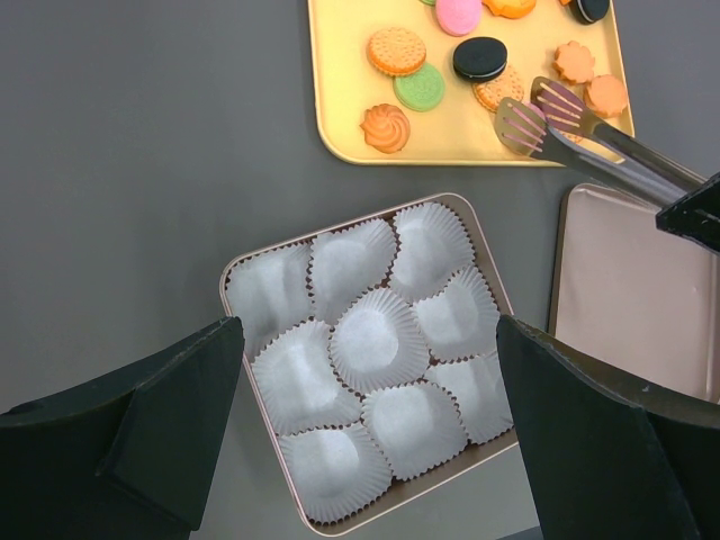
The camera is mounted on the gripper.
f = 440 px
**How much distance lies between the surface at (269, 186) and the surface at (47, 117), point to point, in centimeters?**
They're about 15.6 centimeters apart.

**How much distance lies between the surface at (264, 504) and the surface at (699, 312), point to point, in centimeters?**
They're about 42.8 centimeters apart.

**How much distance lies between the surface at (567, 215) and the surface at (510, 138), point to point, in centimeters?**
They're about 9.6 centimeters apart.

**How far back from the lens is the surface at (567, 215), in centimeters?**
It's 39.3 centimeters away.

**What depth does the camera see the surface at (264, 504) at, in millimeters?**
305 millimeters.

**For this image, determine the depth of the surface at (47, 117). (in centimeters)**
Maybe 30.0 centimeters.

